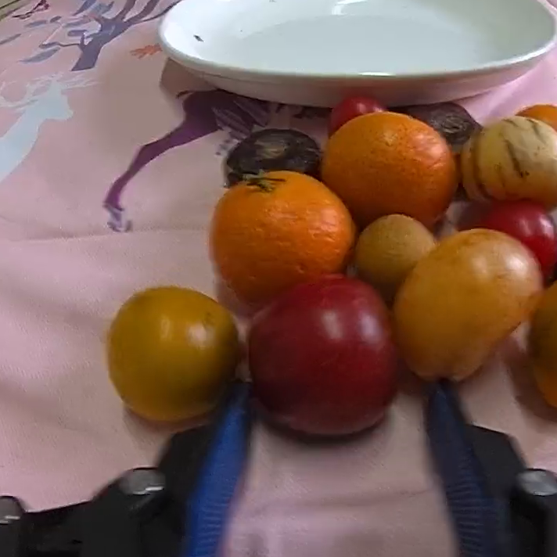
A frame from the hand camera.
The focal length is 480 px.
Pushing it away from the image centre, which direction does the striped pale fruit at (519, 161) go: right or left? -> Right.
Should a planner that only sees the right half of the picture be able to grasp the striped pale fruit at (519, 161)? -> Yes.
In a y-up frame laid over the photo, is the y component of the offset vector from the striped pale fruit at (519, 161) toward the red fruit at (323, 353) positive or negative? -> Negative.
